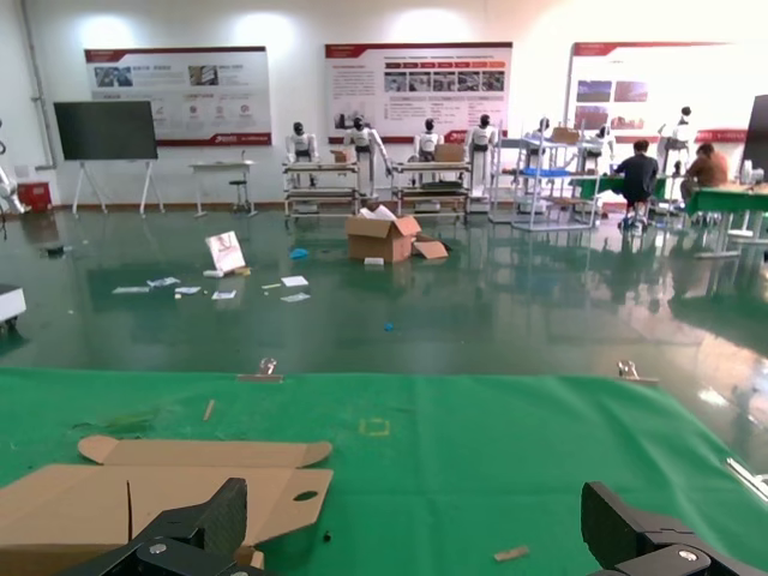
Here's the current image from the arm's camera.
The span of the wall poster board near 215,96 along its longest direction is 249.7 cm.
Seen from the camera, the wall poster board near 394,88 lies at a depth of 689.3 cm.
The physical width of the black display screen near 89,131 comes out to 80.0 cm.
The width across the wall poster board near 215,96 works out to 132.7 cm.
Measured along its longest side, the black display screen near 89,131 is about 130.1 cm.
